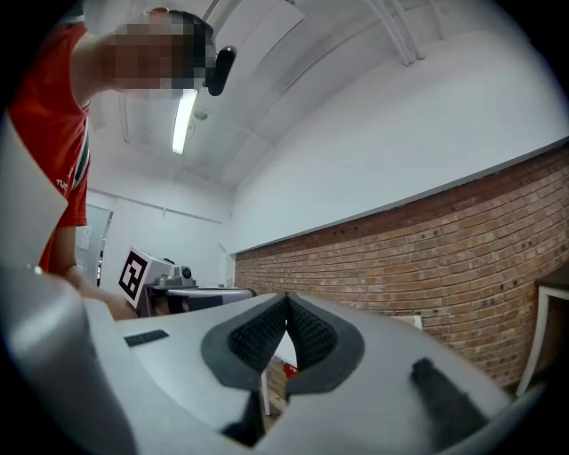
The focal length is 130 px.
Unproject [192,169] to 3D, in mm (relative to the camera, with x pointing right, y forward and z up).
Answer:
(-2172, 2619, 1362)

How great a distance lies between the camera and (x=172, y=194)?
2313 mm

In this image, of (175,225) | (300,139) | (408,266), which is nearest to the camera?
(408,266)

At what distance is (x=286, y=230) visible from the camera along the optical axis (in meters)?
1.45

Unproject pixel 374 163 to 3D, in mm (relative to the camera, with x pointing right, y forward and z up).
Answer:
(659, 841, 476)

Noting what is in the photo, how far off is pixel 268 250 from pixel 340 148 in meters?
1.52

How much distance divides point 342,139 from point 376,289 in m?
1.32

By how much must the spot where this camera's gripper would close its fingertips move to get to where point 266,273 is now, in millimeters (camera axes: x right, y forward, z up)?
(-270, 1717, -585)

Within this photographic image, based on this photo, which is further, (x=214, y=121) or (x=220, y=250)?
(x=220, y=250)

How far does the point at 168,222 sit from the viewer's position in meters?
2.18

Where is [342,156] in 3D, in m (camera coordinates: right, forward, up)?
(0.507, 1.072, 0.636)

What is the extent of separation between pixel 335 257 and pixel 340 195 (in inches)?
20.41

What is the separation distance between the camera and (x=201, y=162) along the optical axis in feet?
8.11

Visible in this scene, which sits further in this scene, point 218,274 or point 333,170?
point 218,274

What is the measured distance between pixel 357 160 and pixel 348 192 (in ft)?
0.95

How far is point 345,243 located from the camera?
1064mm

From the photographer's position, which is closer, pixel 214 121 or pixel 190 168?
pixel 214 121

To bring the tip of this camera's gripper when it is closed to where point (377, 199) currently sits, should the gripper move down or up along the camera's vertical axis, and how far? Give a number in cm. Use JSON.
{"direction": "up", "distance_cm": 24.5}

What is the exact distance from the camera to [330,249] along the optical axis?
45.94 inches

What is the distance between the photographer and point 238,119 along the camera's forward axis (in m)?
1.72

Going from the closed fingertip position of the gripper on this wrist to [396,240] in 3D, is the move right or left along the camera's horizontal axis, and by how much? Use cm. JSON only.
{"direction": "right", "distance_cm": 76.0}

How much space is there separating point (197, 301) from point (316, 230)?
1168 mm

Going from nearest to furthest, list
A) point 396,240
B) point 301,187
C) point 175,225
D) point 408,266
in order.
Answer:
point 408,266 < point 396,240 < point 301,187 < point 175,225

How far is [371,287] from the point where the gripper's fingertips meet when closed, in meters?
1.02

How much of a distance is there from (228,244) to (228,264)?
0.44 meters

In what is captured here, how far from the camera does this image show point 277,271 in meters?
1.65

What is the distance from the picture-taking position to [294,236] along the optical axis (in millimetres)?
1426
